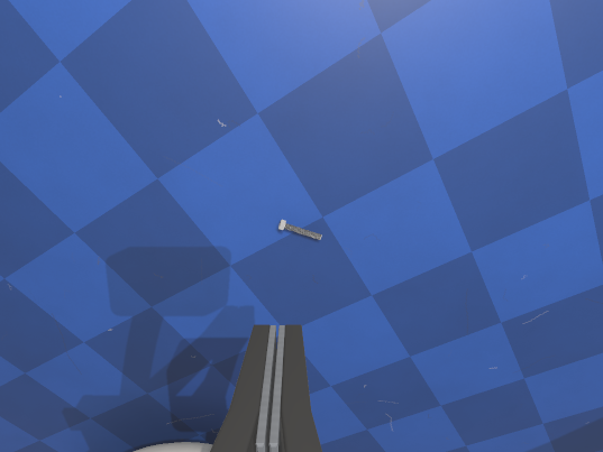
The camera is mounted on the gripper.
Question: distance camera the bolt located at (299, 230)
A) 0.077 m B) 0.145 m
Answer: B

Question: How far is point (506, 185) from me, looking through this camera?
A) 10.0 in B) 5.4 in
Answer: B

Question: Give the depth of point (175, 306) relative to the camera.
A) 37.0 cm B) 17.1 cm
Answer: B

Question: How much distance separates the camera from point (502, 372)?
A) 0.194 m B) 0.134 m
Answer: A

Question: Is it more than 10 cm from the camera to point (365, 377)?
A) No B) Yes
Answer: B

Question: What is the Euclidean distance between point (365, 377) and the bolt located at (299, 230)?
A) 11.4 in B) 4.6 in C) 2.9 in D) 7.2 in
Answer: B

